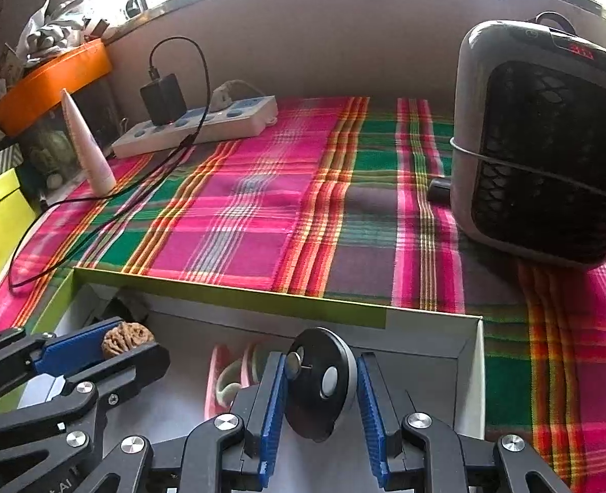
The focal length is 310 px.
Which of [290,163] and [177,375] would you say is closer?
[177,375]

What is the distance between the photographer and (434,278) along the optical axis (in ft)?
0.529

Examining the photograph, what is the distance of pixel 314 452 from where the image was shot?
0.353ft

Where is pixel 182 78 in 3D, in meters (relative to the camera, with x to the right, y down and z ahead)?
(-0.210, -0.298, 0.465)

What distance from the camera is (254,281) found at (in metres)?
0.182

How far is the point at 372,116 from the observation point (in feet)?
1.099

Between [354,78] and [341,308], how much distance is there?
407 millimetres

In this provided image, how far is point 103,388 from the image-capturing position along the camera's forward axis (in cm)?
9.5

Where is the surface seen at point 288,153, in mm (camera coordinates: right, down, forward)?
(-14, -89, 292)

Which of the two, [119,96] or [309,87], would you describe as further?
[119,96]

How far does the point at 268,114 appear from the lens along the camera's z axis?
0.358 meters

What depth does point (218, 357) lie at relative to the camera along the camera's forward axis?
0.131 m

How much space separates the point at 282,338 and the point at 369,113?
29.3cm

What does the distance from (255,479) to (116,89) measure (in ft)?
2.194

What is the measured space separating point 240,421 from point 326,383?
34 millimetres

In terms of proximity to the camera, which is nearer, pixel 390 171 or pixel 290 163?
pixel 390 171

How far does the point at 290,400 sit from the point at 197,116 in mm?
377

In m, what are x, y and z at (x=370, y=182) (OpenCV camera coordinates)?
(0.052, -0.051, 0.236)

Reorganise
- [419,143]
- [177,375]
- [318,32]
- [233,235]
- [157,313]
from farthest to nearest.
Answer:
[318,32]
[419,143]
[233,235]
[157,313]
[177,375]

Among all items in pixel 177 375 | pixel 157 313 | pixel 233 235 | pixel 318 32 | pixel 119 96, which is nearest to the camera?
pixel 177 375

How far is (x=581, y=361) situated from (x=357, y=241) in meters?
0.151

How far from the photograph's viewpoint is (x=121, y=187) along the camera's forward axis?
1.086 ft

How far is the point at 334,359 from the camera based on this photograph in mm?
97
